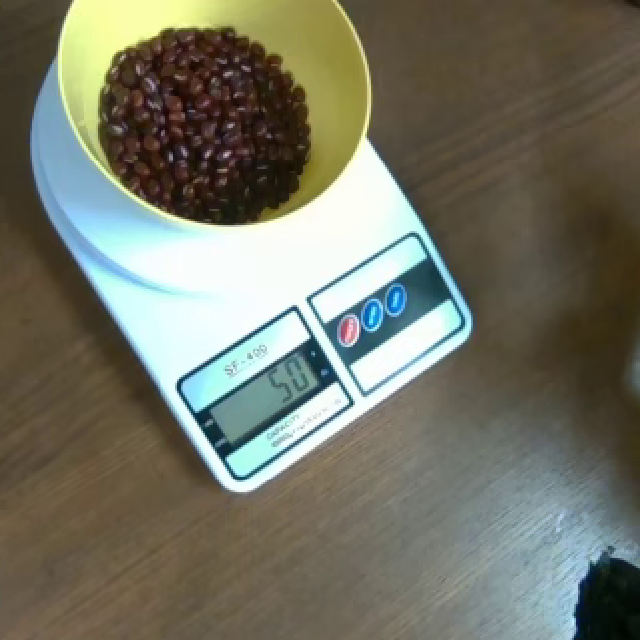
Question: With depth held fixed, what translation aligns the gripper with the pale yellow bowl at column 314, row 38?
Answer: right: 1.0 centimetres / up: 7.4 centimetres

Question: Gripper pointing at the display at column 278, row 387 with under 4 centimetres of offset from its axis? Yes or no?
Answer: no

Question: How far back from the lens is the white scale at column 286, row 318?
Answer: 30.6 centimetres

